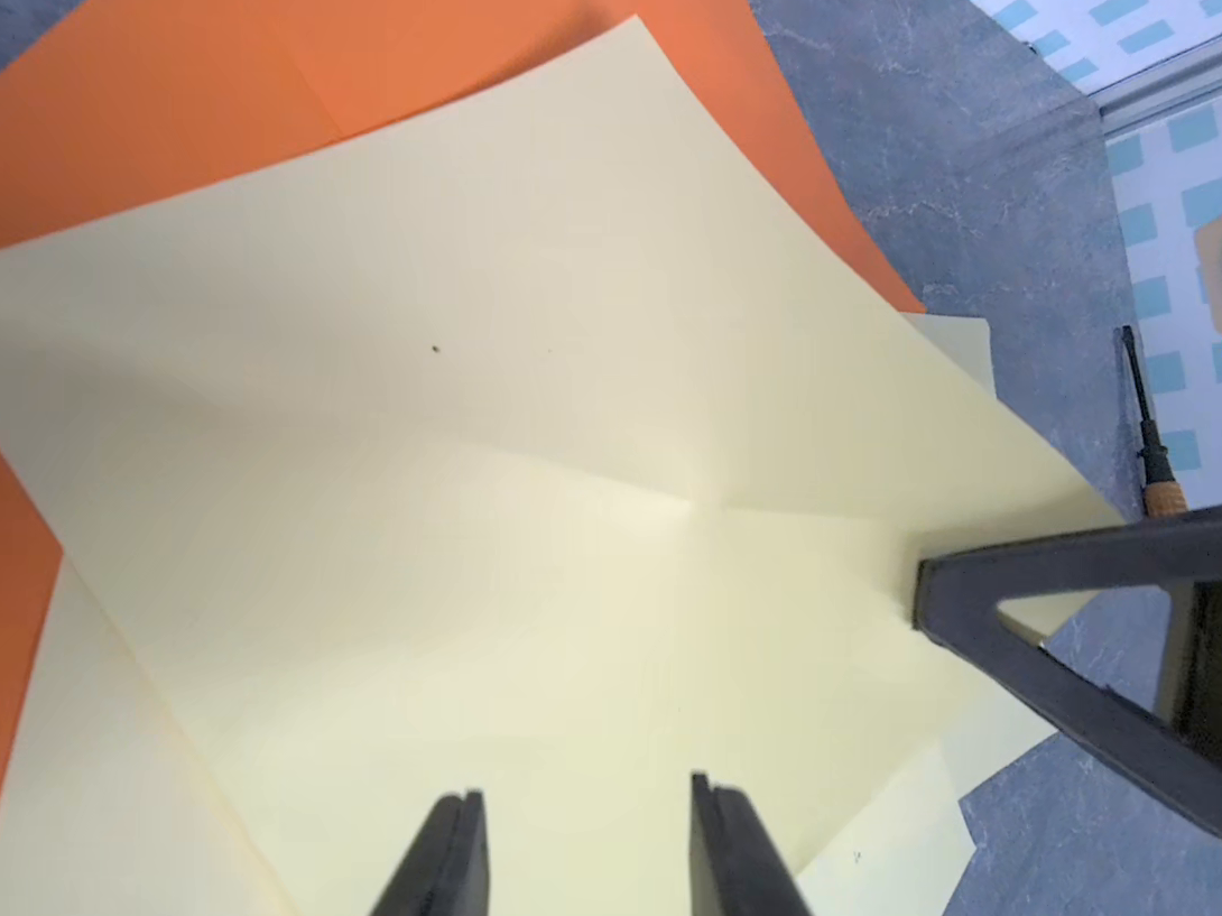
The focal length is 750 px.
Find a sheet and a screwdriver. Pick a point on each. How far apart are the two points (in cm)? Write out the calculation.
Sheet: pixel (510, 553), depth: about 19.0 cm
Screwdriver: pixel (1160, 487), depth: about 50.0 cm
Difference in the image plane: about 40.5 cm
Depth difference = 50.0 - 19.0 = 31.0 cm
Total distance = sqrt(difference in the image plane^2 + depth difference^2) = sqrt(40.5^2 + 31.0^2) = 51.0 cm
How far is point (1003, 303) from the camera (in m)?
0.415
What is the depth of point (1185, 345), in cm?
60.6
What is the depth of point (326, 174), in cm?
17.8
